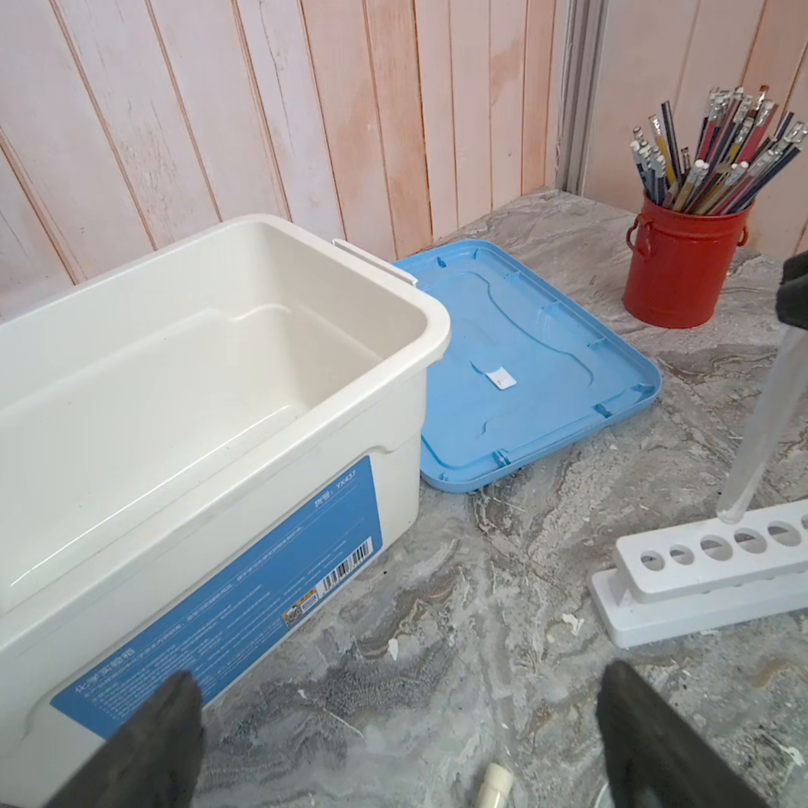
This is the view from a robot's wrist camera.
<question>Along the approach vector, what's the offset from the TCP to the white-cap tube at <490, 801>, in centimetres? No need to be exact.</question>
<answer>Roughly 9 centimetres ahead of the tips.</answer>
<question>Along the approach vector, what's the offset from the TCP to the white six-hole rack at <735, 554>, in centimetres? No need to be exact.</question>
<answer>Roughly 17 centimetres ahead of the tips.</answer>
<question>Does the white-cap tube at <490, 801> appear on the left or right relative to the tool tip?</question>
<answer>I'm going with right.</answer>
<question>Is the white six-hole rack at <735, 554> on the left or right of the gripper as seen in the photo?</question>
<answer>The answer is right.</answer>
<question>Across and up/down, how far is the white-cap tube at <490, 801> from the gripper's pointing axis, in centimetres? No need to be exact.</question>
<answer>The in-plane displacement from the gripper axis to the white-cap tube at <490, 801> amounts to 5 centimetres right and 20 centimetres down.</answer>
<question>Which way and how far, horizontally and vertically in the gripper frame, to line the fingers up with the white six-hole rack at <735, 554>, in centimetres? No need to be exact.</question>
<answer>The gripper should go 20 centimetres right and 13 centimetres down.</answer>
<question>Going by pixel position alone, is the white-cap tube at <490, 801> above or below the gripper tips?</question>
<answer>In the photo, the white-cap tube at <490, 801> is below the gripper tips.</answer>
